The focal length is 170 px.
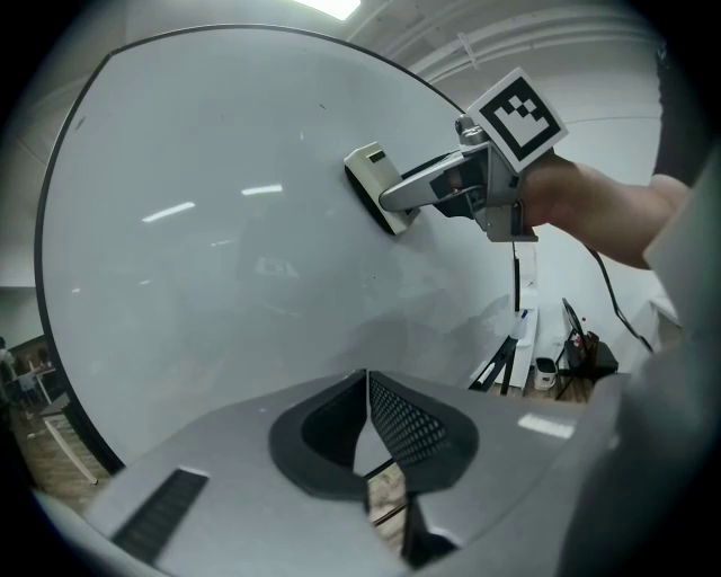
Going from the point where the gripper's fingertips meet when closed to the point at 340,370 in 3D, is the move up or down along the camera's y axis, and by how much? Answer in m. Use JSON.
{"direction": "down", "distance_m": 0.051}

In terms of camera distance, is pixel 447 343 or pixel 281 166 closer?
pixel 281 166

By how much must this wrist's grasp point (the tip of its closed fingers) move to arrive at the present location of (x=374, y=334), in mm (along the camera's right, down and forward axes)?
(9, 10, 113)

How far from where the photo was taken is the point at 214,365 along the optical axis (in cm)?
12.8

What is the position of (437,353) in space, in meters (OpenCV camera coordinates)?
(0.147, 0.128, 0.300)

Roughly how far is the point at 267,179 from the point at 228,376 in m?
0.207

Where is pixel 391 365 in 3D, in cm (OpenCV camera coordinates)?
(4.5, 11.9, 24.1)

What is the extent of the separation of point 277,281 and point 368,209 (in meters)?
0.144

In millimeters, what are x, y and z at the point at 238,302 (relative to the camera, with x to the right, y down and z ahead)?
(-118, 15, 142)

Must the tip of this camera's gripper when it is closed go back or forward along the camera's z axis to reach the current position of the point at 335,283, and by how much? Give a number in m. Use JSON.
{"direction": "forward", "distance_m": 0.082}

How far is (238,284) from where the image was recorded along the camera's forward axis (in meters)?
0.141

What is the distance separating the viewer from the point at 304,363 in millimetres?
177

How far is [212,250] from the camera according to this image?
0.127m

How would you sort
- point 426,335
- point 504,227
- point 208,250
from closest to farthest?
point 208,250
point 504,227
point 426,335

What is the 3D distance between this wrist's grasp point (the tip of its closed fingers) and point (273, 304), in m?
0.114

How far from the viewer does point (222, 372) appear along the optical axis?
0.433ft

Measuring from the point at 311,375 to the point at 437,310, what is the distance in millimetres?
234

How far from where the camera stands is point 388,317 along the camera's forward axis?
234 millimetres

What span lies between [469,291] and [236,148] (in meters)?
0.473

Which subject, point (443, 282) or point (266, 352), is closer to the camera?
point (266, 352)

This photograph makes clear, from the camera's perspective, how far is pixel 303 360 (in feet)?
0.576

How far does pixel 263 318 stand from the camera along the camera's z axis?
154 millimetres

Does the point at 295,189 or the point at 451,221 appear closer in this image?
the point at 295,189

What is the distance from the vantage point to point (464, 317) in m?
0.350

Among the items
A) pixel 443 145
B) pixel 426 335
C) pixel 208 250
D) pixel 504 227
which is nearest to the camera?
pixel 208 250

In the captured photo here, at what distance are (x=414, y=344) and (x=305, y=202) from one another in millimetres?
255

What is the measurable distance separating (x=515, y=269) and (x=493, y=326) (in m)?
0.343
